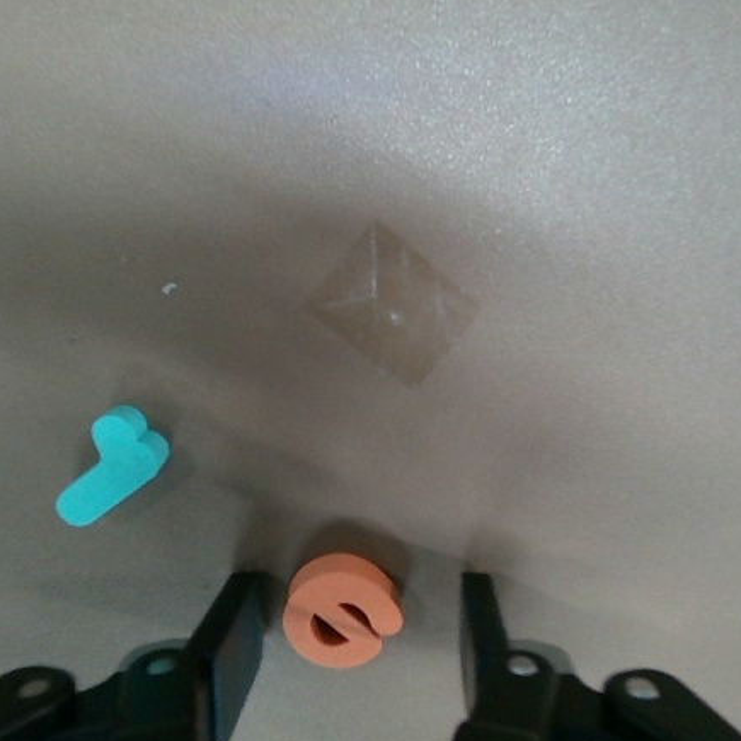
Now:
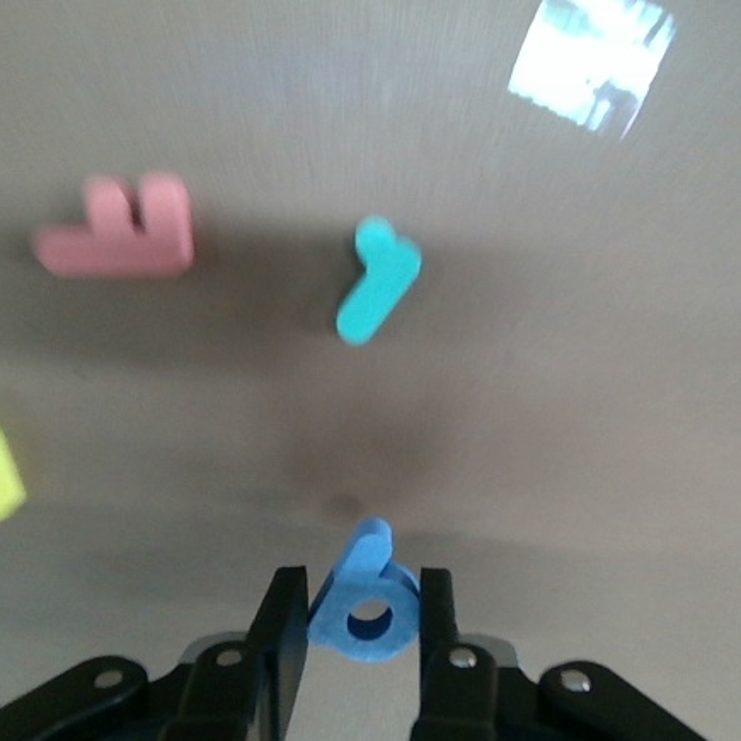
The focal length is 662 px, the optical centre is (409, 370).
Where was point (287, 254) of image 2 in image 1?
[29, 413]
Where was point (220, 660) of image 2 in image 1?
on the gripper
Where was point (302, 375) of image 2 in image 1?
[24, 534]
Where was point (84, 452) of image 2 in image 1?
out of view
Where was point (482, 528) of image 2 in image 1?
hidden
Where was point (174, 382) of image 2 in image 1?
out of view
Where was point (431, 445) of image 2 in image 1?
[151, 633]
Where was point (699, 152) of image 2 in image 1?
[486, 425]
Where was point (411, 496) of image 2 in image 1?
hidden
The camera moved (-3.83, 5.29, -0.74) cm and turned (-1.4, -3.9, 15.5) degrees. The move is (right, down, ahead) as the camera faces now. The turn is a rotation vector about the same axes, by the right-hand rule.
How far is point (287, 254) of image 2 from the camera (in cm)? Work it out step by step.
In image 1: (29, 413)
Lens distortion: small
With the camera's turn undone = (29, 413) rotated by (1.4, 3.9, -15.5) degrees = (109, 486)
Disparity in y = 486 - 254 = 232 px
Pixels from centre = 486 - 370 = 116 px
Depth = (focal length * move down - pixels from centre * move ahead) / disparity = (662 * 5.29 - 116 * (-0.74)) / 232 = (3501.98 - (-85.84)) / 232 = 3587.82 / 232 = 15.5 cm
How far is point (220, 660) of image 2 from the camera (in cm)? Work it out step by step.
In image 1: it moves with the camera, so can't triangulate
Depth ~ 11.5 cm
